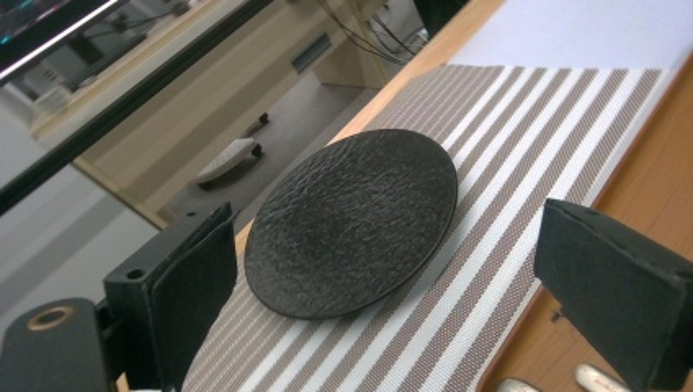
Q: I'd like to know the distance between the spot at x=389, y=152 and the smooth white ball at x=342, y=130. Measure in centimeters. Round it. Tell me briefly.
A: No smooth white ball in view, so I can't say.
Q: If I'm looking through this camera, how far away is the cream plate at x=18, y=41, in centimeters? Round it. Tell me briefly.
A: I can't find the cream plate in this picture.
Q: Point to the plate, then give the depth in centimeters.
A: x=352, y=221, 32 cm
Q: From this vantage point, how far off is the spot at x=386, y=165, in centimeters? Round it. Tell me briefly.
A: The spot at x=386, y=165 is at a depth of 35 cm.
